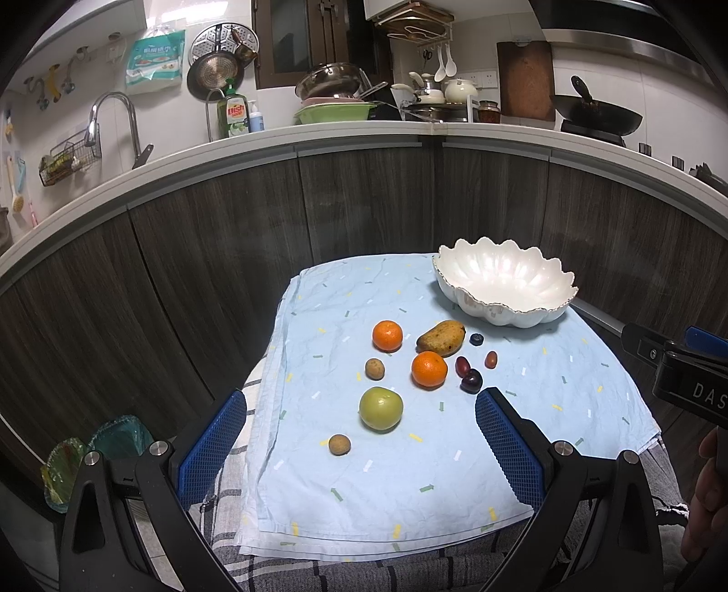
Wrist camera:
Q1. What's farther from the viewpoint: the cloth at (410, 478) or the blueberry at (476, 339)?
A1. The blueberry.

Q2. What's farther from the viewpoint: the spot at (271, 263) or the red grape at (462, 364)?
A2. The spot at (271, 263).

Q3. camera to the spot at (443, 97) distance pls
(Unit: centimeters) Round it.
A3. 101 centimeters.

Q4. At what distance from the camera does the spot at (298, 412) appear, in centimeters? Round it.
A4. 32 centimeters.

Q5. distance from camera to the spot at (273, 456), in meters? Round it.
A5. 0.27 meters.

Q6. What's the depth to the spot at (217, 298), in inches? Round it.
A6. 24 inches.

